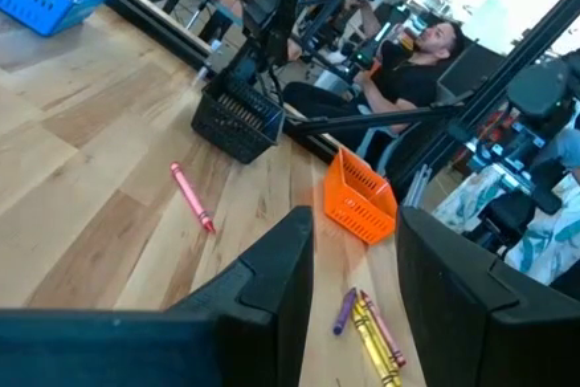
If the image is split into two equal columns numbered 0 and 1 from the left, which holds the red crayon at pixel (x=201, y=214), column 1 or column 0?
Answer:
column 0
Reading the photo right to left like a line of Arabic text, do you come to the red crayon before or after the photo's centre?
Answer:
after
